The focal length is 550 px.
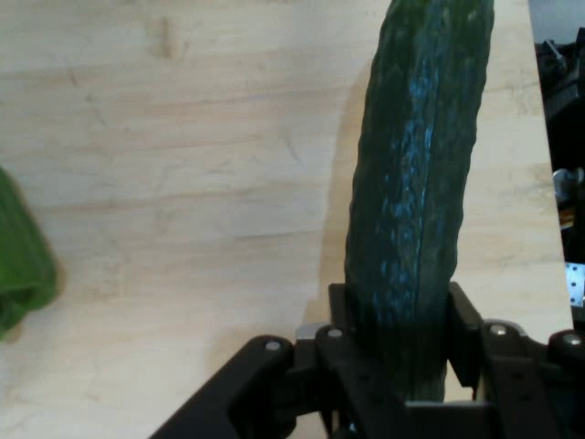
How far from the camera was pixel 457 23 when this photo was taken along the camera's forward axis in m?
0.14

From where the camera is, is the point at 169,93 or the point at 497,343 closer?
the point at 497,343

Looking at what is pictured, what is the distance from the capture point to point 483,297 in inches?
9.95

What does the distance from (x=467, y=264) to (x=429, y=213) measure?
0.12 m

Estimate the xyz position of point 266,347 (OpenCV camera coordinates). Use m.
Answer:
(-0.006, 0.031, 0.134)

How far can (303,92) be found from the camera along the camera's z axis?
0.896 feet

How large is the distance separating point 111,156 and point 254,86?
0.260 ft

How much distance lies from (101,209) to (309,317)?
0.375ft

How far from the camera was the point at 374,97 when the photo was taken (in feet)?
0.51

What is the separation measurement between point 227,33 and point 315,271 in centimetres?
12.8

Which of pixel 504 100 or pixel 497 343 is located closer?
pixel 497 343

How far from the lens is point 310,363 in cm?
13.5

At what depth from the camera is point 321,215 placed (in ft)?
0.86

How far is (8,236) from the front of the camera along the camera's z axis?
25.1 centimetres

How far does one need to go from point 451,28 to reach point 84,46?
8.21 inches

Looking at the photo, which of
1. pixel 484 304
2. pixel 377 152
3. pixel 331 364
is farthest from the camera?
pixel 484 304

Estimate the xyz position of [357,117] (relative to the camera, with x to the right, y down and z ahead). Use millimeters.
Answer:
(31, -49, 269)

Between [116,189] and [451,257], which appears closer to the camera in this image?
[451,257]

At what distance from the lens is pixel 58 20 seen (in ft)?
0.95

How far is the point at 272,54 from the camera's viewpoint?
27.8cm

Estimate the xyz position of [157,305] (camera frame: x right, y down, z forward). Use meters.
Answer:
(-0.064, 0.041, 0.262)

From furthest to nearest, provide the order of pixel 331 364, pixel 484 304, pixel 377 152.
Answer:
pixel 484 304 → pixel 377 152 → pixel 331 364

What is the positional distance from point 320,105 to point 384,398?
0.19m
